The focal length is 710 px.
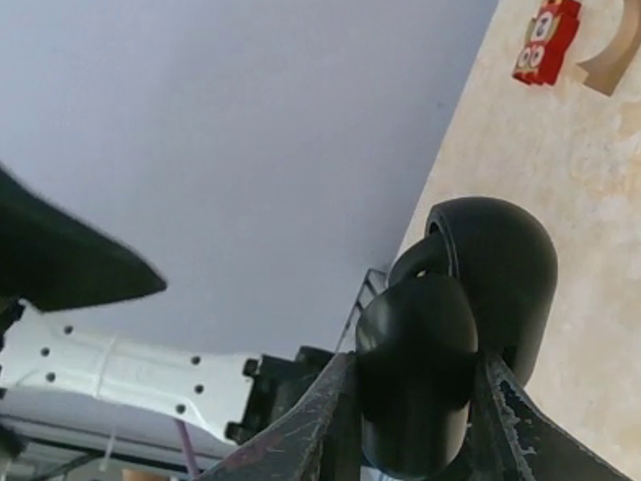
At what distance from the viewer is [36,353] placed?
1.804 feet

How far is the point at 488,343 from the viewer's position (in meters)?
0.138

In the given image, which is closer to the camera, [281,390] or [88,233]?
[88,233]

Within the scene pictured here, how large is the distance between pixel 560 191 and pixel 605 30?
125 mm

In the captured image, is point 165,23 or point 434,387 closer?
point 434,387

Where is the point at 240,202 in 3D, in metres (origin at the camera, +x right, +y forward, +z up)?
(-0.084, 0.812, 0.041)

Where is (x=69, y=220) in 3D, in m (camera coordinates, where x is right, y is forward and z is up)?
(-0.064, 0.198, 0.005)

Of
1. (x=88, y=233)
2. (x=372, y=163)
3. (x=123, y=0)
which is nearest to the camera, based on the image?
(x=88, y=233)

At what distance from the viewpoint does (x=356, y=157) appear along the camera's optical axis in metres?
0.813

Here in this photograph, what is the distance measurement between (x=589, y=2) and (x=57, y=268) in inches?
18.61

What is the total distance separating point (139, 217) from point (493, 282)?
2.317 feet

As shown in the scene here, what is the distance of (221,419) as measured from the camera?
0.510 metres

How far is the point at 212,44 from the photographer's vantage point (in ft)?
2.492

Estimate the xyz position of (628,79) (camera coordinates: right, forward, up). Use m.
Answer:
(0.207, 0.451, 0.109)

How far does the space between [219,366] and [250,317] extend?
32.6 cm

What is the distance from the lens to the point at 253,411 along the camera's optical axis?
0.507 m

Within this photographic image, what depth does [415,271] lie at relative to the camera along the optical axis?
0.482 feet

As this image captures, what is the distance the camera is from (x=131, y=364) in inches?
21.16

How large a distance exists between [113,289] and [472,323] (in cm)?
11.8

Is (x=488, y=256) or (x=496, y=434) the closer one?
(x=496, y=434)

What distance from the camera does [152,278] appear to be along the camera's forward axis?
197mm

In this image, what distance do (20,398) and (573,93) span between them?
26.44 inches

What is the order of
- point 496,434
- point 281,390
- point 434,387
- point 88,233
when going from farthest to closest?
point 281,390 → point 88,233 → point 434,387 → point 496,434
